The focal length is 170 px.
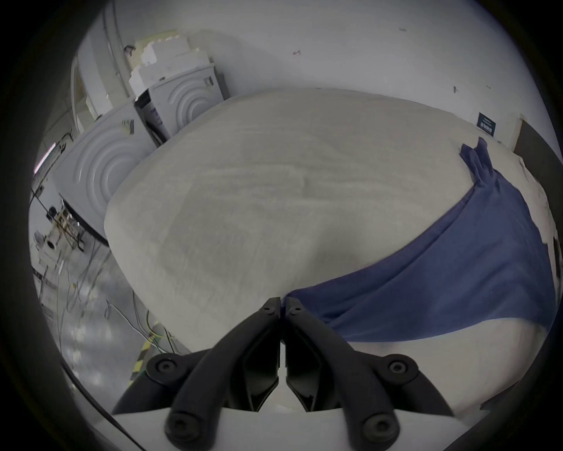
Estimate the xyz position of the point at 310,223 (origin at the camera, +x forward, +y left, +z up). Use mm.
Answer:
(209, -36, 4)

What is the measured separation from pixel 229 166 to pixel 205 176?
0.056 metres

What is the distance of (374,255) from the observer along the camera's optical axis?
170 millimetres

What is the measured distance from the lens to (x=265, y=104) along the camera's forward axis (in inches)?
23.11

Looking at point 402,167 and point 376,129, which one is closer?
point 402,167

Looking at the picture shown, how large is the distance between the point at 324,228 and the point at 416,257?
117 millimetres

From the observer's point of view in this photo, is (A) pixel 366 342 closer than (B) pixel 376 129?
Yes

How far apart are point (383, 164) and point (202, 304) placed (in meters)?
0.355

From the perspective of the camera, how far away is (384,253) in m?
0.168

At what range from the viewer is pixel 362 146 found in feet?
0.953

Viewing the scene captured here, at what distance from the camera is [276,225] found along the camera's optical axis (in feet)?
0.708

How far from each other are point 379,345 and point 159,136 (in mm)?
1222

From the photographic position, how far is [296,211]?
0.732 feet

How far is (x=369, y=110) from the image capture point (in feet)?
1.385

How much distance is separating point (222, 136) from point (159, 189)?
9.47 inches

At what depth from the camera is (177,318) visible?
16.2 centimetres

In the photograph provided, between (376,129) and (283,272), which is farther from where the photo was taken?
(376,129)

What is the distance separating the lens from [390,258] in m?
0.153

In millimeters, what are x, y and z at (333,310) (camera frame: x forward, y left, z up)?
(139, -49, -79)

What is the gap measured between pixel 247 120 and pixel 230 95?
987 millimetres

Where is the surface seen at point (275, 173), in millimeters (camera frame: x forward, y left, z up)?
(279, 12, 92)

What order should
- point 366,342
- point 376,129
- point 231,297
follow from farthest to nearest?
point 376,129
point 231,297
point 366,342

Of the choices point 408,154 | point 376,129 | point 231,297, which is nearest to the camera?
point 231,297
